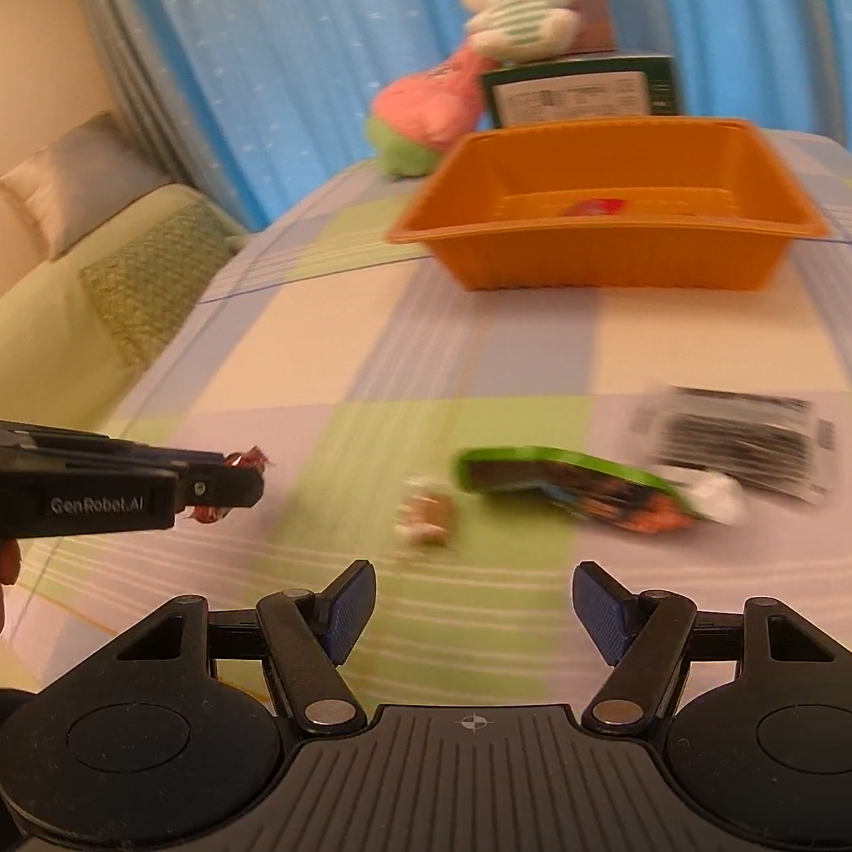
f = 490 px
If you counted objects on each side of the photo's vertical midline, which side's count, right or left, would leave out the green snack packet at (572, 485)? left
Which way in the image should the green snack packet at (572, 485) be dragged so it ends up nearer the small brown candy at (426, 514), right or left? left
